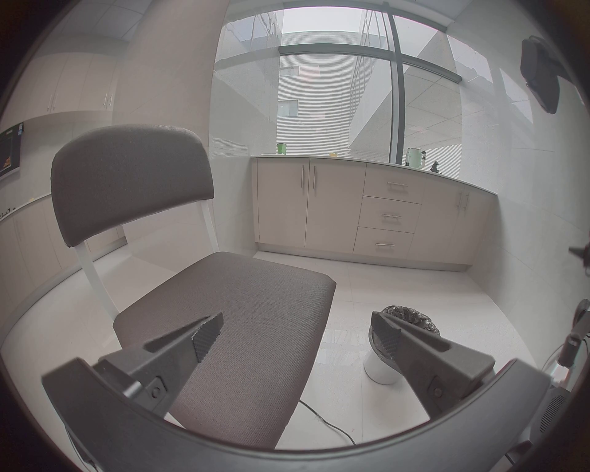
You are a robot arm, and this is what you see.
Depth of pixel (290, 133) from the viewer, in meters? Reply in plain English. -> The depth is 1.428 m.
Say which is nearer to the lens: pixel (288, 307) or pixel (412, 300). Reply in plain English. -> The nearer one is pixel (288, 307).
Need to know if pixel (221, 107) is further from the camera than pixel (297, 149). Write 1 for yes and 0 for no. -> 0
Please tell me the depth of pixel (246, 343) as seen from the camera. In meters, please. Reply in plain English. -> About 0.199 m from the camera.
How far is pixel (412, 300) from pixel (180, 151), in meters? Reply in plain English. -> It comes to 1.320 m.
